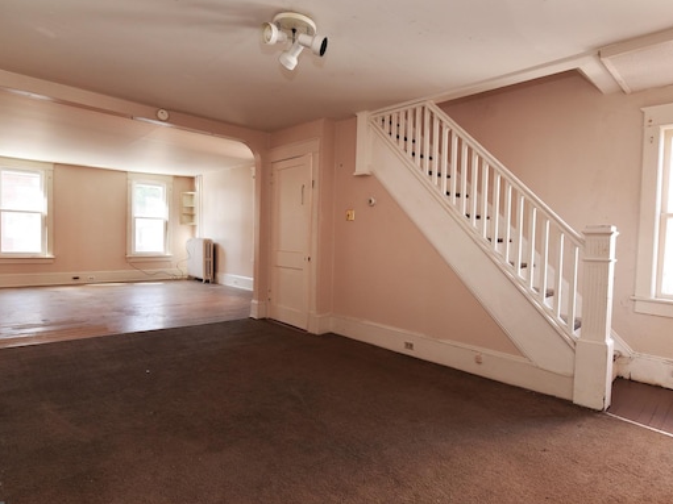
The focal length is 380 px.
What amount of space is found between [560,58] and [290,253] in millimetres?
3398

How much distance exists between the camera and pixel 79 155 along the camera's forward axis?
7.13 meters

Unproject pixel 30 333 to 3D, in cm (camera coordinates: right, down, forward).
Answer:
(-339, 90, 422)

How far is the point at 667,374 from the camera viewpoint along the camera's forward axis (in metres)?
3.12

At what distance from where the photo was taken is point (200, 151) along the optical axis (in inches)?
262

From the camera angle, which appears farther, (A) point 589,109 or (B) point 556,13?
(A) point 589,109

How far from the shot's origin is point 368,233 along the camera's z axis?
13.9 ft

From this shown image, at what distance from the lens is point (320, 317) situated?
4549 mm

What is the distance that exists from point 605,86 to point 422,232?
191 centimetres

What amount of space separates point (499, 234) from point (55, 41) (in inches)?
154

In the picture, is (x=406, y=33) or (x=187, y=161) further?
(x=187, y=161)

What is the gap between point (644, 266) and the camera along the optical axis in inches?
125

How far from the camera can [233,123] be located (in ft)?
15.5

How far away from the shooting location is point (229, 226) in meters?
8.36

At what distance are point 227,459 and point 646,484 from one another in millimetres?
2052

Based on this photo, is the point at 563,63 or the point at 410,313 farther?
the point at 410,313

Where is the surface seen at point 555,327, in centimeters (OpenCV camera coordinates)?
(163, 56, 286)

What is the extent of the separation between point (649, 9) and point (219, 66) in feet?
9.37

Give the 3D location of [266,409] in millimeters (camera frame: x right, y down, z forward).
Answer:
(-463, 1047, 2539)

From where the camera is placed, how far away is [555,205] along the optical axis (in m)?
3.64

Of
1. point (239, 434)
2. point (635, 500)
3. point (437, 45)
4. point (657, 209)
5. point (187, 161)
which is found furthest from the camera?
point (187, 161)

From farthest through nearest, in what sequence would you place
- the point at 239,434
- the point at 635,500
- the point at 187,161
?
1. the point at 187,161
2. the point at 239,434
3. the point at 635,500

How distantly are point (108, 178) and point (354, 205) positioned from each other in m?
6.70
